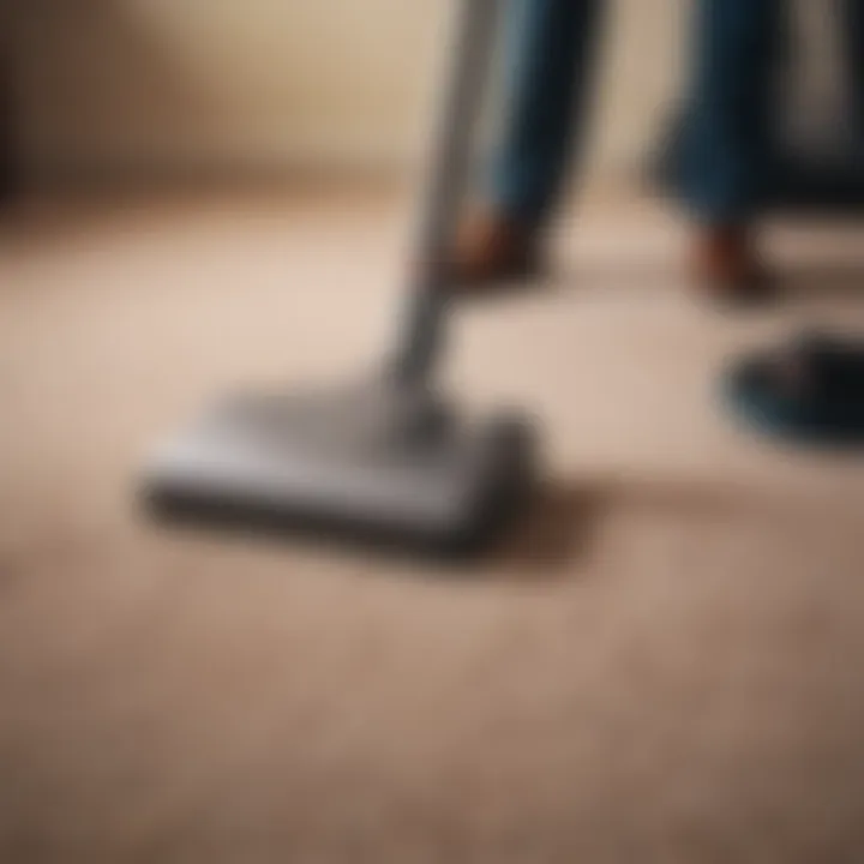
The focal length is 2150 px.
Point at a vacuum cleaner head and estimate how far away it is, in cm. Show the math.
Pixel: (346, 471)
Opposite edges: (151, 463), (533, 474)
Size in the image = sqrt((533 - 151)**2 + (474 - 463)**2) = 382 px
Physical size ~ 35.7 cm
Depth = focal length * physical size / size in the image = 2150 * 35.7 / 382 = 200.9 cm
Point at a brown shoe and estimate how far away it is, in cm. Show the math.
Pixel: (493, 252)
Opposite edges: (453, 265), (537, 238)
Size in the image = sqrt((537 - 453)**2 + (265 - 238)**2) = 88 px
Physical size ~ 11.3 cm
Depth = focal length * physical size / size in the image = 2150 * 11.3 / 88 = 276.1 cm
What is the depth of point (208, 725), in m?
1.737
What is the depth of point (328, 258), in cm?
293.5
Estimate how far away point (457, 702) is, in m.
1.773
